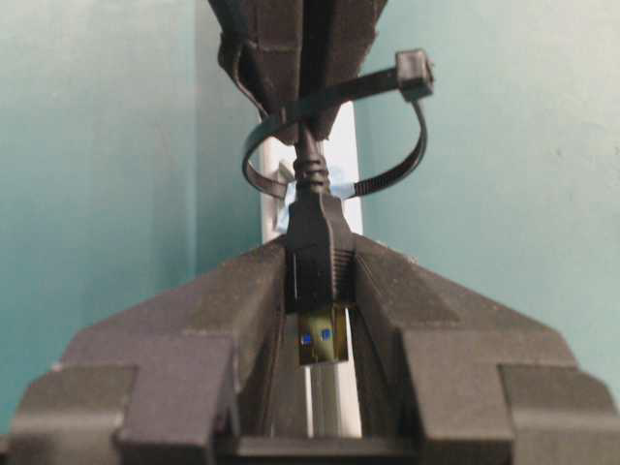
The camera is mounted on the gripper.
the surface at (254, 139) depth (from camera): 0.162 metres.
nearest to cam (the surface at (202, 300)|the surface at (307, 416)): The surface at (202, 300).
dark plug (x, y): (316, 257)
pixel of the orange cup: No orange cup in this image.
